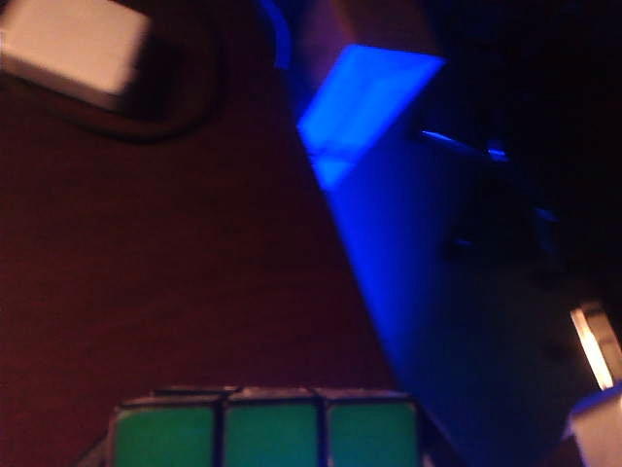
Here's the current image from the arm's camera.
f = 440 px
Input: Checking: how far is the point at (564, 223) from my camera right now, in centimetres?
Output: 154.9
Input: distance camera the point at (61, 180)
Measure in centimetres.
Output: 29.5
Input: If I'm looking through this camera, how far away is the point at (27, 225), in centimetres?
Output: 27.7
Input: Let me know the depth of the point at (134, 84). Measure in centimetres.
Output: 33.2
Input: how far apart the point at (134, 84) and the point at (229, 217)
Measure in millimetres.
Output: 122
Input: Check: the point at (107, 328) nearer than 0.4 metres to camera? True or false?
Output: True.
